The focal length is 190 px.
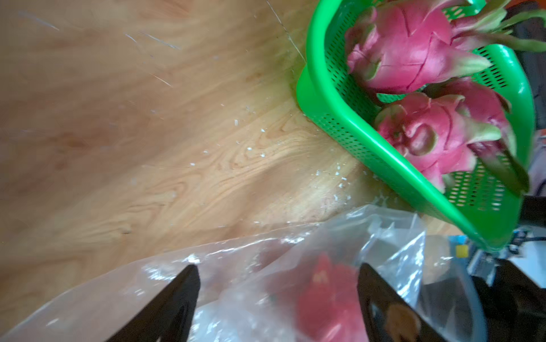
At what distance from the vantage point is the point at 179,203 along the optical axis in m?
0.193

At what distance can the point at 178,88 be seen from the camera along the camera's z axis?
197 mm

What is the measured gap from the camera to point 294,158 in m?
0.246

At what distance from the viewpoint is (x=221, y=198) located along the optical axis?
8.24 inches

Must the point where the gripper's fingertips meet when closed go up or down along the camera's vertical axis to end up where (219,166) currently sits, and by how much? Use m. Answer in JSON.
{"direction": "up", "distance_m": 0.050}

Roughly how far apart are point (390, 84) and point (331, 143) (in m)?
0.096

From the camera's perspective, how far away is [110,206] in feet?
0.563

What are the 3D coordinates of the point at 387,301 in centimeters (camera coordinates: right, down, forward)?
(4.1, 4.7, 7.1)

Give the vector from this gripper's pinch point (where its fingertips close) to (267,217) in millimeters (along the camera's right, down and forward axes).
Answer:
(-11, 8, 133)

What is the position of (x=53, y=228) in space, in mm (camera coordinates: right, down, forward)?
(-184, 48, 157)

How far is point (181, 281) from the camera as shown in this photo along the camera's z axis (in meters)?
0.080

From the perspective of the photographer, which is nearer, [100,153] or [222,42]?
[100,153]

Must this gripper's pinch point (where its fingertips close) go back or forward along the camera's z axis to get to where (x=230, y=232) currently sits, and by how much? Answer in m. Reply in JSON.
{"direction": "forward", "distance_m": 0.116}

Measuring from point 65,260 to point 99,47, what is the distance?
175mm

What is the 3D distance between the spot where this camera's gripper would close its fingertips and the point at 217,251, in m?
0.132

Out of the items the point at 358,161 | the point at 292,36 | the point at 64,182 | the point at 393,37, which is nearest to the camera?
the point at 64,182

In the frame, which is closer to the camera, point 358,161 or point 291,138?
point 291,138

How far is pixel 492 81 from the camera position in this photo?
0.321m

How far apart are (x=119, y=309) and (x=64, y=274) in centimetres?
5.2

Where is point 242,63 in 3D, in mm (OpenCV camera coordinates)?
(-40, -111, 223)

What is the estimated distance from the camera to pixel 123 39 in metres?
0.180

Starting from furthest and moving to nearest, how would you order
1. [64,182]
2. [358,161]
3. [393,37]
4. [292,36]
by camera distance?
1. [358,161]
2. [292,36]
3. [393,37]
4. [64,182]

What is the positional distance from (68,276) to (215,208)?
0.126m

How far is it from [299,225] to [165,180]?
16.1 cm

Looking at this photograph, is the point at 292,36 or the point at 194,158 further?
the point at 292,36

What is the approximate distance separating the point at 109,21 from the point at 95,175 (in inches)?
5.24

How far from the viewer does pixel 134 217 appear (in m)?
0.178
